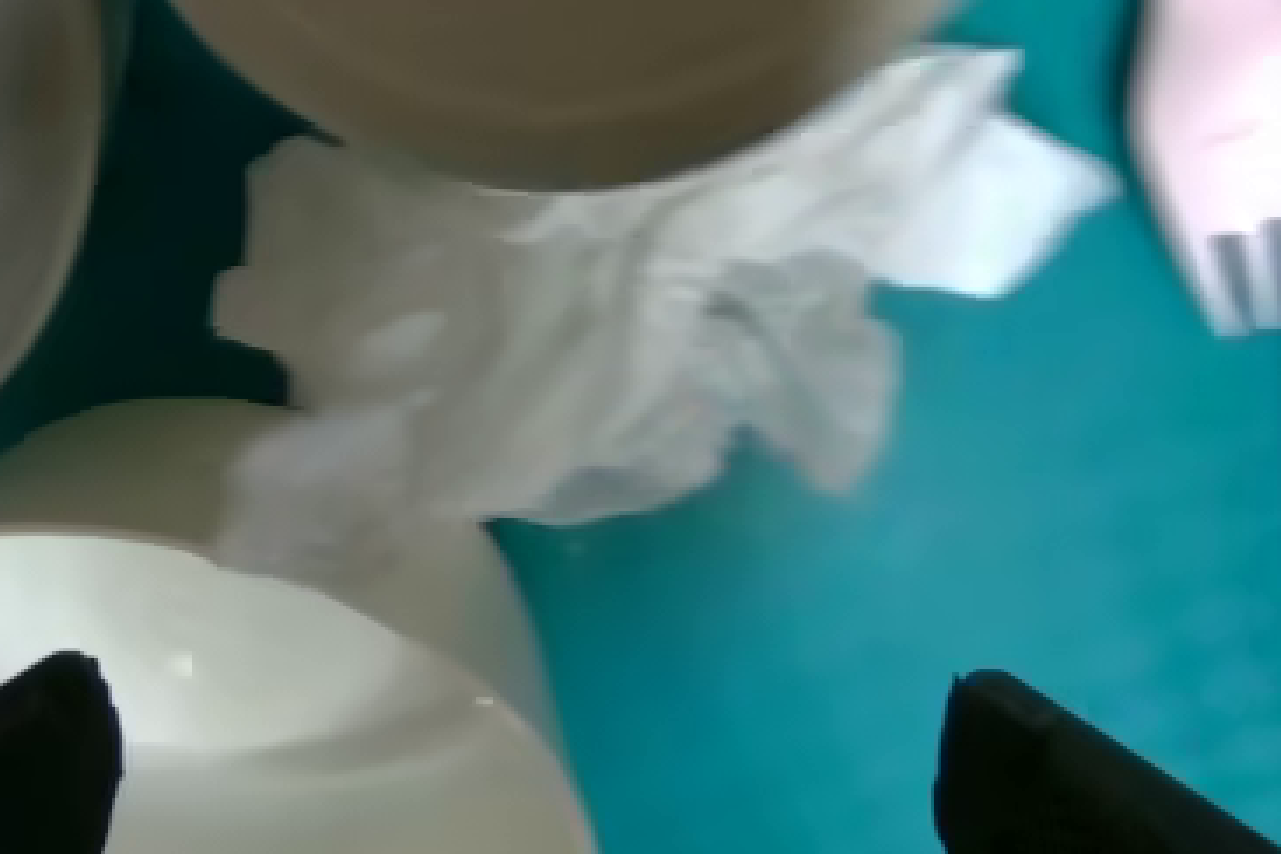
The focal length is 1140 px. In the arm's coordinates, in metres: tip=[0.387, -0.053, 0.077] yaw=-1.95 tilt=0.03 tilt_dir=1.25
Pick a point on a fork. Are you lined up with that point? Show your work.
Fork: at (1247, 64)
Spot straight below the gripper: (537, 435)
Offset right in the image ~ 0.085 m
Offset up in the image ~ 0.039 m
Image right, in the arm's axes = (cos(yaw), sin(yaw)) = (cos(-1.95), sin(-1.95)) = (-0.370, -0.929)
Image up, in the arm's axes = (-sin(yaw), cos(yaw)) = (0.929, -0.370)
Move = offset right * image right + offset up * image up = 0.085 * (-0.370, -0.929) + 0.039 * (0.929, -0.370) = (0.005, -0.093) m
New position = tip + move = (0.387, -0.053) + (0.005, -0.093) = (0.392, -0.146) m
Length of the move = sqrt(0.005**2 + (-0.093)**2) = 0.093 m
Lined up (within 0.02 m)? 0.093 >= 0.02, so no
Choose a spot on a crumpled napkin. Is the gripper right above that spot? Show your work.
Crumpled napkin: at (600, 344)
Spot straight below the gripper: (537, 435)
Offset right in the image ~ 0.007 m
Offset up in the image ~ 0.009 m
Image right, in the arm's axes = (cos(yaw), sin(yaw)) = (cos(-1.95), sin(-1.95)) = (-0.370, -0.929)
Image up, in the arm's axes = (-sin(yaw), cos(yaw)) = (0.929, -0.370)
Move = offset right * image right + offset up * image up = 0.007 * (-0.370, -0.929) + 0.009 * (0.929, -0.370) = (0.006, -0.010) m
New position = tip + move = (0.387, -0.053) + (0.006, -0.010) = (0.393, -0.063) m
Length of the move = sqrt(0.006**2 + (-0.010)**2) = 0.012 m
Lined up (within 0.02 m)? 0.012 < 0.02, so yes
